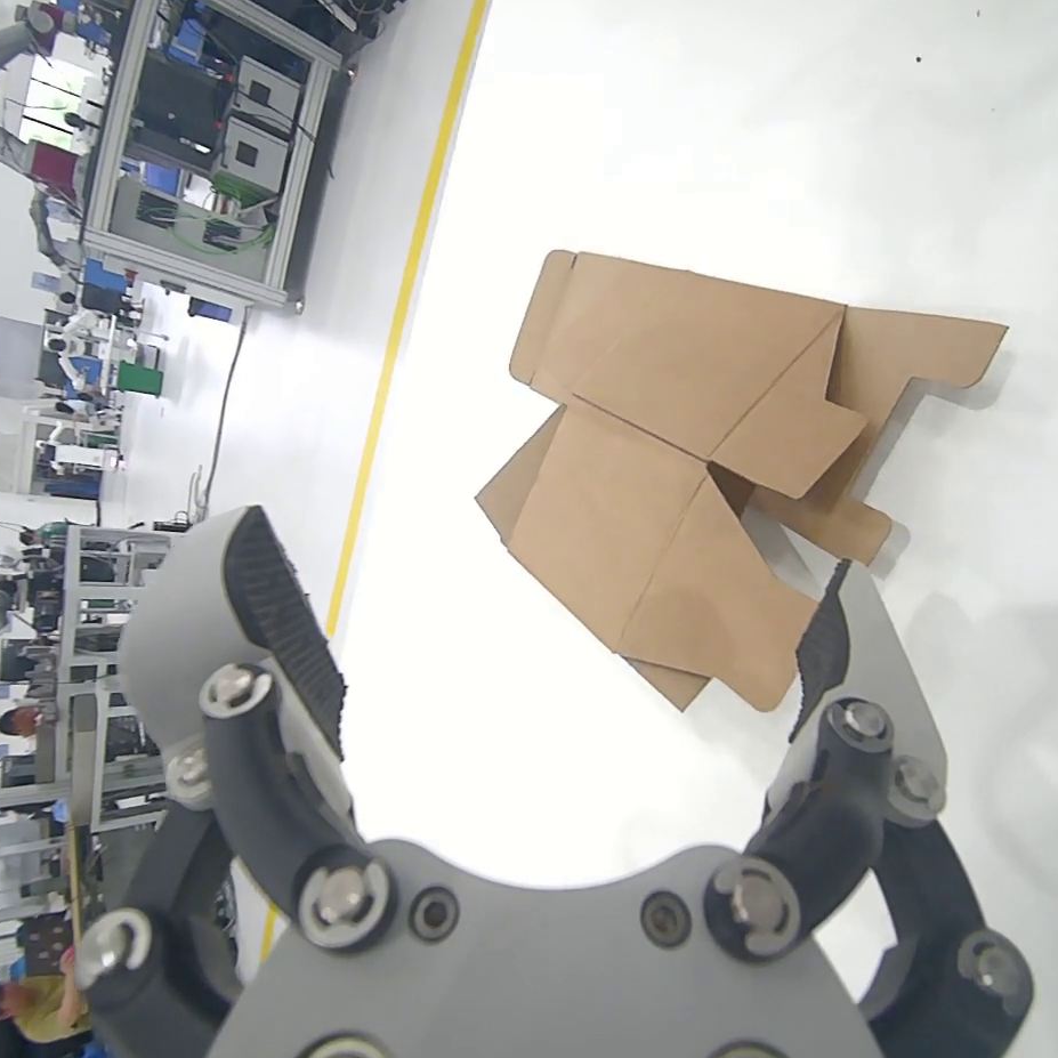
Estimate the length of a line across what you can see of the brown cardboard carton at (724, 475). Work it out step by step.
True size ≈ 16.0 cm
Edge pixels: (671, 700), (769, 290)
Size in pixels = √((769 - 671)² + (700 - 290)²) = 422 px
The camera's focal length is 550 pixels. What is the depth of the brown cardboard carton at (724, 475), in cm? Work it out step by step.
Depth = focal length · true size / size in pixels = 550 · 16.0 / 422 = 20.9 cm
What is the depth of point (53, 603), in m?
2.94
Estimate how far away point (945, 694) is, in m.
0.16
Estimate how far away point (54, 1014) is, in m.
2.58
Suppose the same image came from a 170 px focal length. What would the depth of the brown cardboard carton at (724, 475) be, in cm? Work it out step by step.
Depth = focal length · true size / size in pixels = 170 · 16.0 / 422 = 6.4 cm
